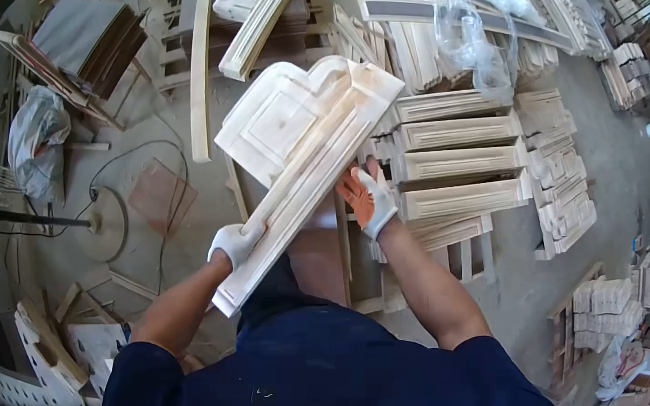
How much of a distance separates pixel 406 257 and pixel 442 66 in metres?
1.104

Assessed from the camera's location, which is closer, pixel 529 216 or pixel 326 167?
pixel 326 167

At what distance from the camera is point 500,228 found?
158.5 centimetres

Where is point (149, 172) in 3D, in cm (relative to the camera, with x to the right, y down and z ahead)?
(-95.3, -13.7, 130.3)

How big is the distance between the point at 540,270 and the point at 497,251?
36.8 centimetres

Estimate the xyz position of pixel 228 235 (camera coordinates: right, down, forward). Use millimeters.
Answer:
(-193, 69, 542)

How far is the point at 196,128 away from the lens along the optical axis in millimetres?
884

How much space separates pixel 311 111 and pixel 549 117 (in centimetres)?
185.1

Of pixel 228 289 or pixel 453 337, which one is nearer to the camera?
pixel 453 337

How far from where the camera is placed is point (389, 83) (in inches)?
20.73

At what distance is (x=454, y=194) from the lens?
35.08 inches

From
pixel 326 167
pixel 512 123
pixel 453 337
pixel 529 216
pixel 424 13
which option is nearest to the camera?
pixel 453 337

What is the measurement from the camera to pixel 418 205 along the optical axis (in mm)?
881

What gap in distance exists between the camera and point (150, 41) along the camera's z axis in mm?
1350

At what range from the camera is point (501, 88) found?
0.943m

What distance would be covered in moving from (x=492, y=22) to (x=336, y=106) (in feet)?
3.715

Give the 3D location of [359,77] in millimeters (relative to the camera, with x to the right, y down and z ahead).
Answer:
(71, -262, 543)

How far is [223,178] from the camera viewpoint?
130.2cm

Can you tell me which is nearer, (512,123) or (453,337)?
(453,337)

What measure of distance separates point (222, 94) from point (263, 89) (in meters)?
0.951

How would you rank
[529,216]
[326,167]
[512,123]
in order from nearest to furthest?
1. [326,167]
2. [512,123]
3. [529,216]

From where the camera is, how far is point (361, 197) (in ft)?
1.788

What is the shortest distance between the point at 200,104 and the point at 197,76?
116 millimetres
